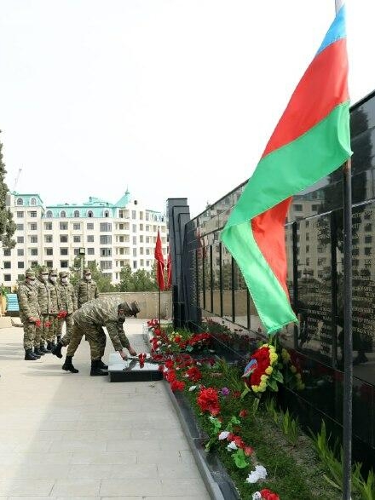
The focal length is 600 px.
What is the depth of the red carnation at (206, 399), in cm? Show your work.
Endpoints: (210, 387), (210, 415)
Real span ~ 29.6 cm
Span in pixels = 415 - 387 = 28 px
Depth = focal length * real span / span in pixels = 600 * 29.6 / 28 = 634.3 cm
